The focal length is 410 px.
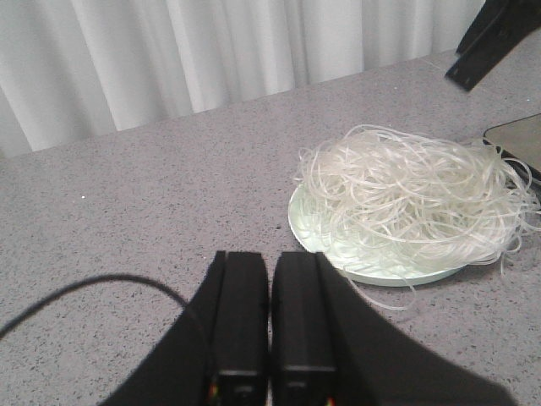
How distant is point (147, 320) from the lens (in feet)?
1.15

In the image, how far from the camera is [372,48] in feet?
2.44

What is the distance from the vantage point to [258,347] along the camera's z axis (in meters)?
0.08

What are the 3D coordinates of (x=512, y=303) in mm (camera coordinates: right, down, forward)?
(181, 89, 313)

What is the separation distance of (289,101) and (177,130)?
0.616 feet

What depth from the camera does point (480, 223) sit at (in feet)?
1.06

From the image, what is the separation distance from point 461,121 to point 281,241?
1.020 feet

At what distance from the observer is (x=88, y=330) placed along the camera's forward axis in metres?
0.35

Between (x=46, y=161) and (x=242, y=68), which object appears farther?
(x=242, y=68)

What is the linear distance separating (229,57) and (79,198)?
0.33m

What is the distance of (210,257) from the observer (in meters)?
0.40

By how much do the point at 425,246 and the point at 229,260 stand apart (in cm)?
26.0

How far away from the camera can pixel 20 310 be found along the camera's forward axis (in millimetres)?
382

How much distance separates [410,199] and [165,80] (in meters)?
0.49

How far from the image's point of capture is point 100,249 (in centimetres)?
43.7

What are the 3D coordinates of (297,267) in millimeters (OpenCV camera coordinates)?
(7, 22, 108)

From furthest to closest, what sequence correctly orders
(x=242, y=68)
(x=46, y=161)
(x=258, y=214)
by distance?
(x=242, y=68)
(x=46, y=161)
(x=258, y=214)

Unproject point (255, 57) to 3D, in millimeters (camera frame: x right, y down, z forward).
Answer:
(-26, -211, 696)

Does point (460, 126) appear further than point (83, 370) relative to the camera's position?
Yes

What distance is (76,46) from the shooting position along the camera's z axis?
0.63 metres

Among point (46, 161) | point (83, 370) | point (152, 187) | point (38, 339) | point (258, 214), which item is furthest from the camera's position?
point (46, 161)

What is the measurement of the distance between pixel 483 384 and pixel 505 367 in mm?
260

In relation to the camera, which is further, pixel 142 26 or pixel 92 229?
pixel 142 26
